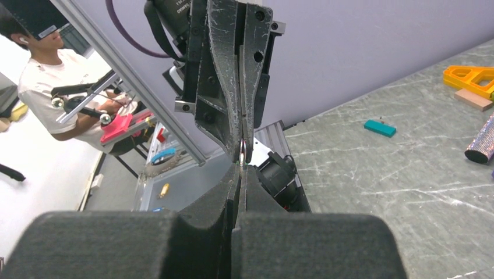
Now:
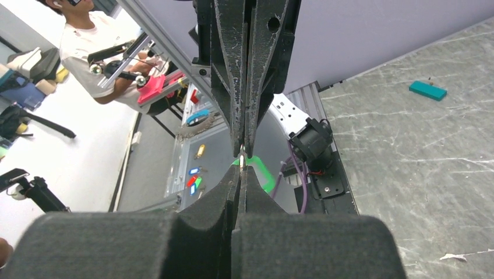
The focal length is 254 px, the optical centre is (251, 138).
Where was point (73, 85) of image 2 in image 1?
[30, 123]
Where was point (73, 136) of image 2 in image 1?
[21, 179]
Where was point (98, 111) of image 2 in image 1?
[55, 149]
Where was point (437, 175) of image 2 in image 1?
[394, 206]
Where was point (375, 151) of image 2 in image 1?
[337, 185]
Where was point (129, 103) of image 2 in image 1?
[91, 142]
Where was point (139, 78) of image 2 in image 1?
[104, 116]
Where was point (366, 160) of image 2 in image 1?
[329, 194]
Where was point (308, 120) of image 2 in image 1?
[270, 153]
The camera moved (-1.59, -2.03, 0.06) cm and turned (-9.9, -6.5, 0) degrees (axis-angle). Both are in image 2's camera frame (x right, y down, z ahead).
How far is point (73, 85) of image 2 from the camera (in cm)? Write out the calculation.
Match in image 1: (30, 123)
Lens distortion: small
Corrected for the turn = (30, 123) rotated by (9.9, 6.5, 0) degrees = (72, 81)
Parallax in y = 81 - 85 = -4 px, too small to triangulate
Estimated depth ≈ 255.8 cm
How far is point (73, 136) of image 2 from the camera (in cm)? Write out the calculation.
Match in image 1: (21, 179)
Lens distortion: small
Corrected for the turn = (21, 179) rotated by (9.9, 6.5, 0) degrees = (71, 133)
Parallax in y = 133 - 136 = -3 px, too small to triangulate
Estimated depth ≈ 231.5 cm
